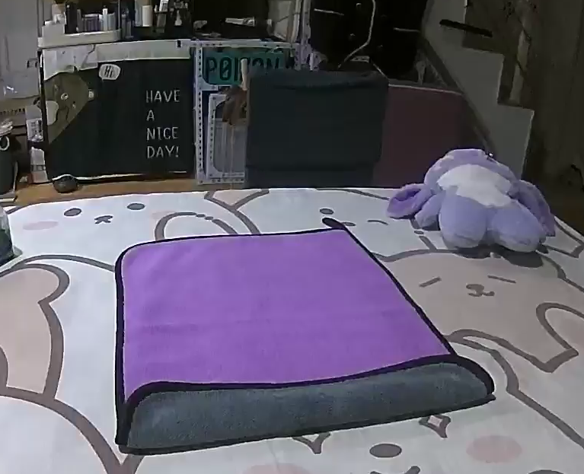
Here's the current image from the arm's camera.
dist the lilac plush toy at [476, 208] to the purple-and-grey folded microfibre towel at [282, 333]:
34 centimetres
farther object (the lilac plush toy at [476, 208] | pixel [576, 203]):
pixel [576, 203]
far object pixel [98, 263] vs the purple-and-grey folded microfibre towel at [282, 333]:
pixel [98, 263]
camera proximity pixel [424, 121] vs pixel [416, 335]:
pixel [416, 335]
